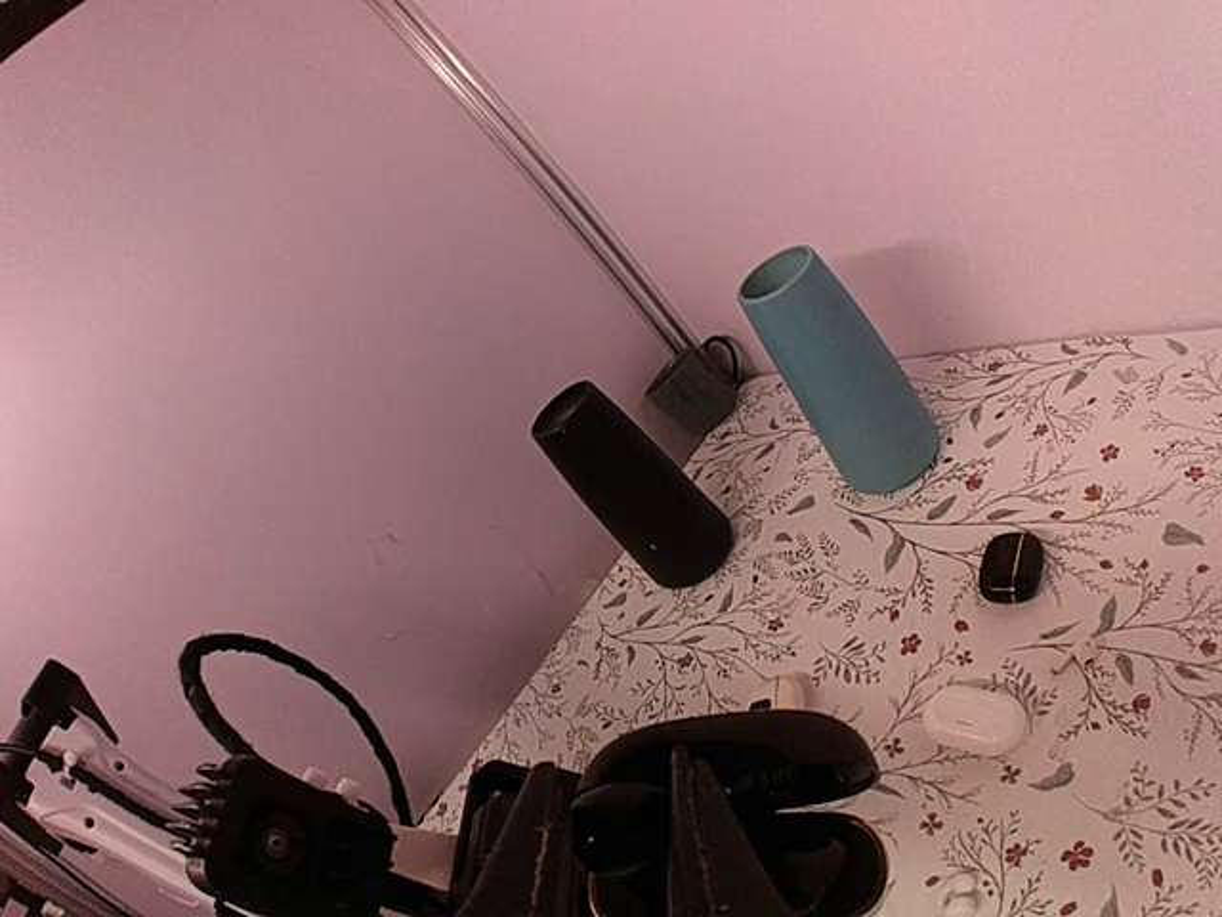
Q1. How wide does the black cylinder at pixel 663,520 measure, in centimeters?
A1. 8.4 cm.

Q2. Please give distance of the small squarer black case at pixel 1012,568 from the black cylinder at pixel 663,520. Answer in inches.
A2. 12.2 in.

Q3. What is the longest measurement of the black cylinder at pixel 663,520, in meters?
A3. 0.223 m.

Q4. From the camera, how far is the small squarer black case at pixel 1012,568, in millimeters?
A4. 370 mm.

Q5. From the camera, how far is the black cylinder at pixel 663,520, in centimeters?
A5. 59.2 cm.

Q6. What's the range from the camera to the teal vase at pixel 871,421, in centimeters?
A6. 49.1 cm.

